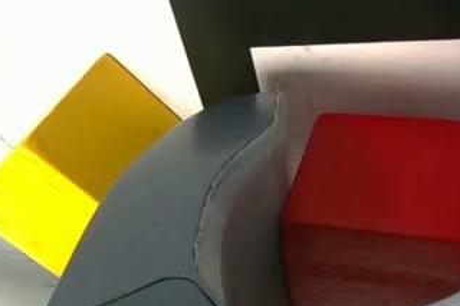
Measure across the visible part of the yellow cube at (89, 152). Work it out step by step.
Physical size ≈ 5.5 cm
Opposite edges: (8, 241), (147, 90)
Size in pixels = √((147 − 8)² + (241 − 90)²) = 205 px
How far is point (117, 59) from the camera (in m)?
0.155
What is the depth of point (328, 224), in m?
0.111
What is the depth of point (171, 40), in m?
0.147
